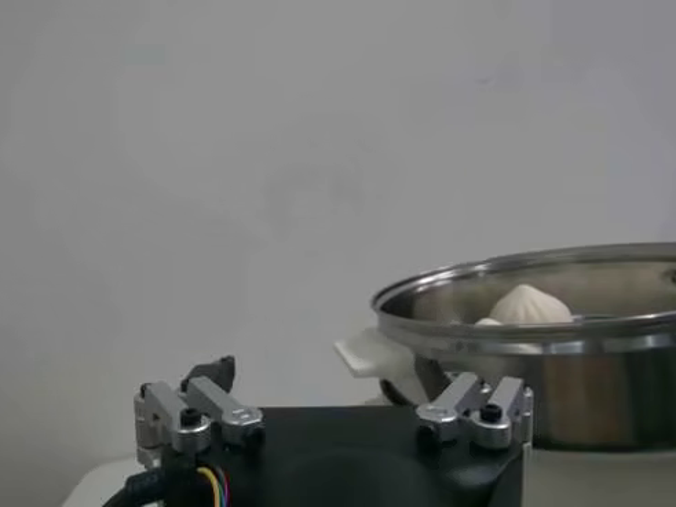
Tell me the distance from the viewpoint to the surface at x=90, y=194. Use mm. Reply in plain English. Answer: The surface at x=90, y=194 appears at a camera distance of 595 millimeters.
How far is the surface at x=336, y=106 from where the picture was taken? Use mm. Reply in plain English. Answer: The distance from the camera to the surface at x=336, y=106 is 656 millimeters.
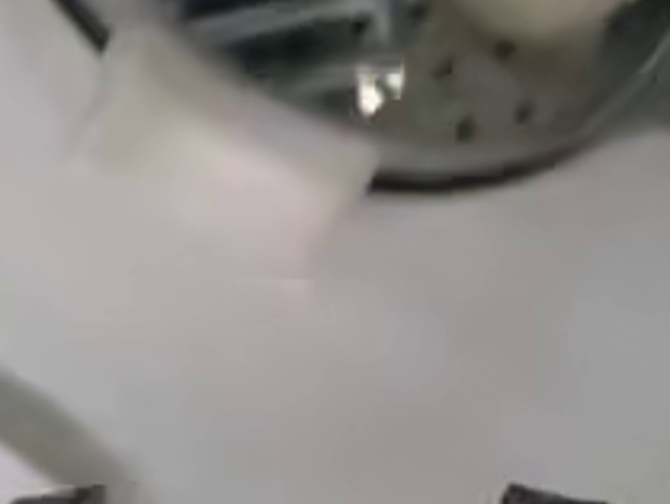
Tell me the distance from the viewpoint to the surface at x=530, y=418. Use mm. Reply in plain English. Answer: The surface at x=530, y=418 appears at a camera distance of 527 millimeters.
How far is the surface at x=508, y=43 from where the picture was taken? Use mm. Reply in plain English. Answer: The distance from the camera to the surface at x=508, y=43 is 386 millimeters.
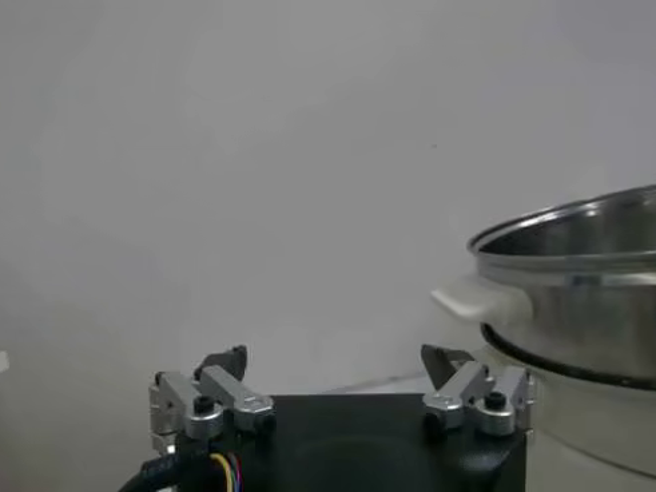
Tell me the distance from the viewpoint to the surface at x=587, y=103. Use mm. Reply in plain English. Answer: The surface at x=587, y=103 appears at a camera distance of 628 millimeters.
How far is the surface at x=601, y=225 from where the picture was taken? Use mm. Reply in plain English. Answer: The distance from the camera to the surface at x=601, y=225 is 450 millimeters.
